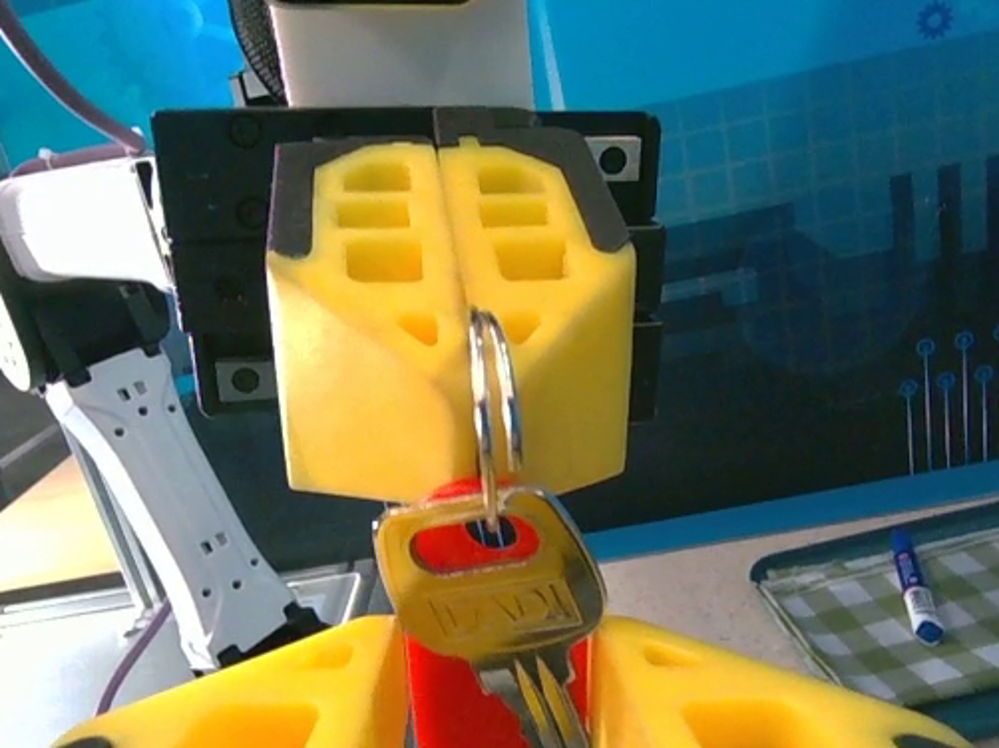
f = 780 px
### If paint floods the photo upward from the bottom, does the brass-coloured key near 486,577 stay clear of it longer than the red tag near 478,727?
yes

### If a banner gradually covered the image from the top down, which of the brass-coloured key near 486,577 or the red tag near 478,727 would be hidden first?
the brass-coloured key

